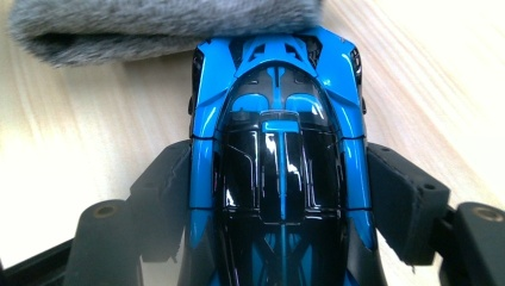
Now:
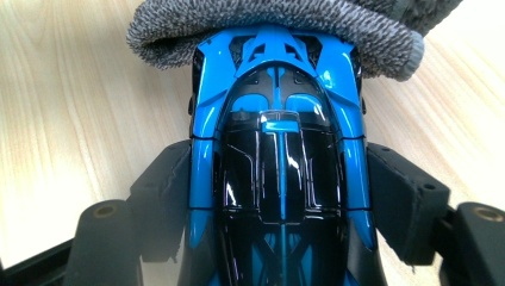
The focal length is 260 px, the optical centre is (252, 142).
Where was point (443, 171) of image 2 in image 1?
[447, 156]
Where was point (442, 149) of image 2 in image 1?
[445, 131]
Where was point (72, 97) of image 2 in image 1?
[27, 91]
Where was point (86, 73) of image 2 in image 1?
[42, 63]
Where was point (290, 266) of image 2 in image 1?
moved
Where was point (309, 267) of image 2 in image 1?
moved
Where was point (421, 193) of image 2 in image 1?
on the gripper
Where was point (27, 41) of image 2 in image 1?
out of view
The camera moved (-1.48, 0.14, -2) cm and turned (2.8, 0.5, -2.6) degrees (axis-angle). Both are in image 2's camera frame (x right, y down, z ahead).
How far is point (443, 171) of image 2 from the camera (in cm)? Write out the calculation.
Same point in image 1: (447, 156)
Lens distortion: small
With the camera's turn undone = (447, 156) rotated by (-2.8, -0.5, 2.6) degrees = (443, 177)
Shift in y = 177 − 171 = 6 px, too small to triangulate
Depth ≈ 16.3 cm
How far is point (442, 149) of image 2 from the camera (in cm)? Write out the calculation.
Same point in image 1: (445, 131)
Lens distortion: small
With the camera's turn undone = (445, 131) rotated by (-2.8, -0.5, 2.6) degrees = (442, 152)
Shift in y = 152 − 149 = 3 px, too small to triangulate
Depth ≈ 16.9 cm
